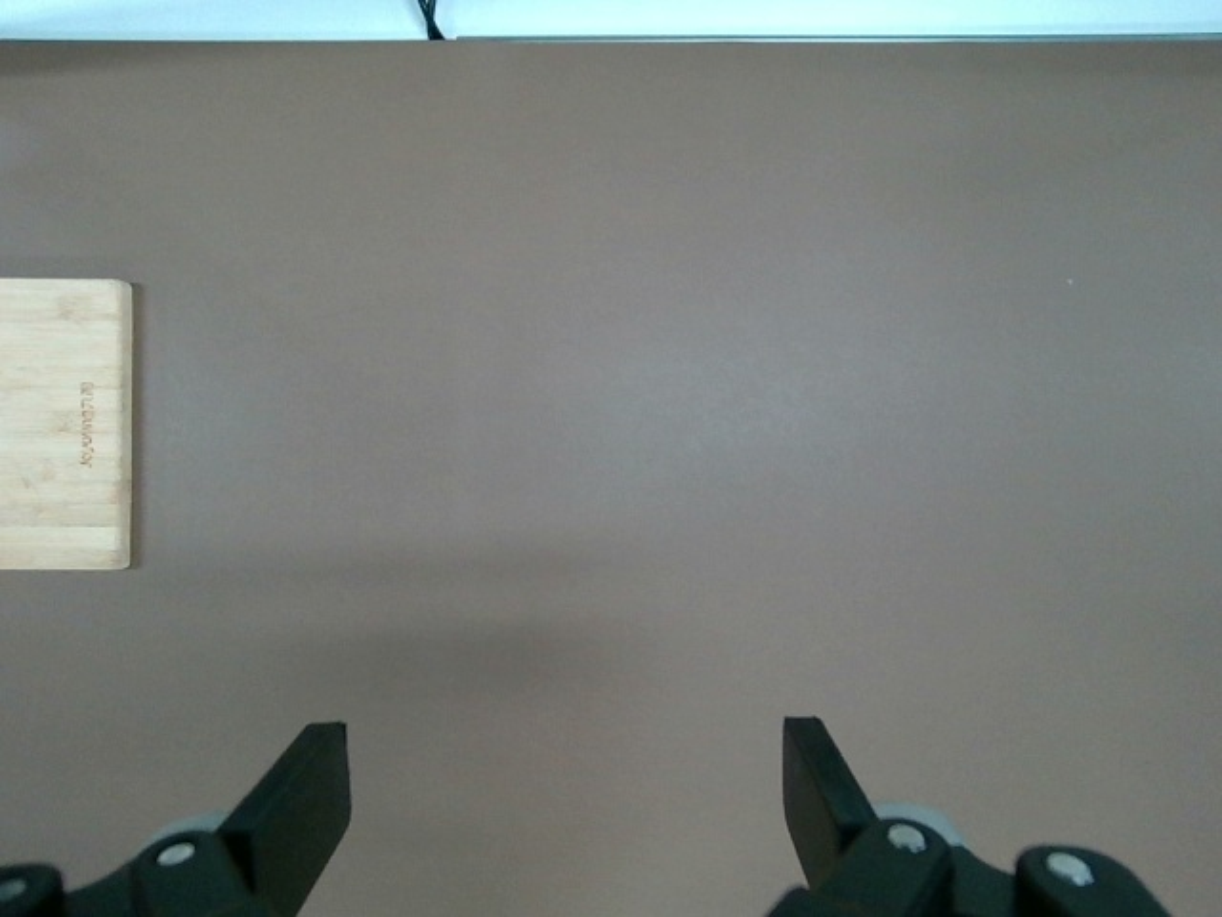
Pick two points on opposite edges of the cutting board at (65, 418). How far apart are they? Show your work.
True size ≈ 23.4 cm
Edge pixels: (65, 281), (65, 568)
Apparent size = 568 - 281 = 287 px
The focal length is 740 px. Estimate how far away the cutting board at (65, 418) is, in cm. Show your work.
Depth = focal length * true size / apparent size = 740 * 23.4 / 287 = 60.3 cm
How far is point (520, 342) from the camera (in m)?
0.616
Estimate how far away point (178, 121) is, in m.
0.614
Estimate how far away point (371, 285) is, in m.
0.615
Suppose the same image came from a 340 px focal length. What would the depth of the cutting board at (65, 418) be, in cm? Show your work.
Depth = focal length * true size / apparent size = 340 * 23.4 / 287 = 27.7 cm
